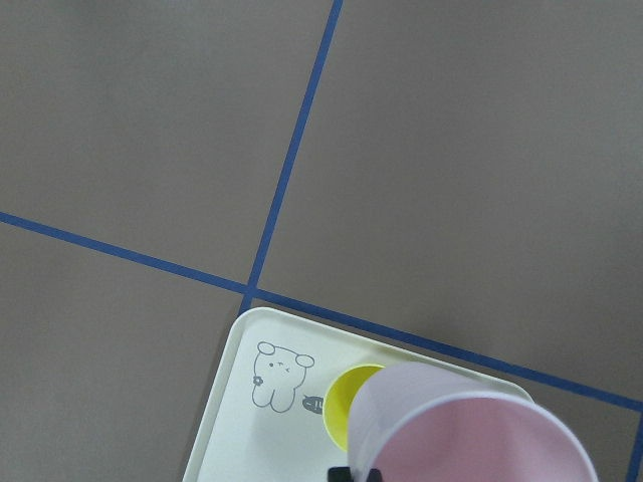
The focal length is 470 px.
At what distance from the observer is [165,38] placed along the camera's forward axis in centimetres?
51.1

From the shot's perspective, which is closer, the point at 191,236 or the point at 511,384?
the point at 511,384

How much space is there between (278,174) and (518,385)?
12.53 inches

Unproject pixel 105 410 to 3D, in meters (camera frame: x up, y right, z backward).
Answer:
(-0.172, -0.221, -0.478)

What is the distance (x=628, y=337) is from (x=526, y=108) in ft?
0.809

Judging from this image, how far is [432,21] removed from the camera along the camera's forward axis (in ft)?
1.614

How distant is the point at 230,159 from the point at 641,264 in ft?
1.396

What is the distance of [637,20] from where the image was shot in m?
0.477

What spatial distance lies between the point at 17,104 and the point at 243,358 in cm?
37.8

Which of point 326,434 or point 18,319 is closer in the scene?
point 326,434

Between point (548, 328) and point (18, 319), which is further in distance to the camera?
point (18, 319)

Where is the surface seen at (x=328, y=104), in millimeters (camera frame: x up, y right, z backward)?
(146, 7, -492)

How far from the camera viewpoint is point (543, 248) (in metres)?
0.463

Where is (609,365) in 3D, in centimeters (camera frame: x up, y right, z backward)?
(-11.8, 27.7, -44.8)

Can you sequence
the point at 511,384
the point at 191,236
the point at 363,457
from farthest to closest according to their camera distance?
the point at 191,236 → the point at 511,384 → the point at 363,457

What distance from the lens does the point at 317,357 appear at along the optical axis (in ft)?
1.524

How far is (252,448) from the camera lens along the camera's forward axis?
0.461 meters

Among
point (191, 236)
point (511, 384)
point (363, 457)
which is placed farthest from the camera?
point (191, 236)

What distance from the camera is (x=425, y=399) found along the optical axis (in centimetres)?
18.3

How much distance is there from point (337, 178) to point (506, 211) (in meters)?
0.174

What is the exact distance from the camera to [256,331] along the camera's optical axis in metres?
0.471

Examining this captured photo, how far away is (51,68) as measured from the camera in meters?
0.517
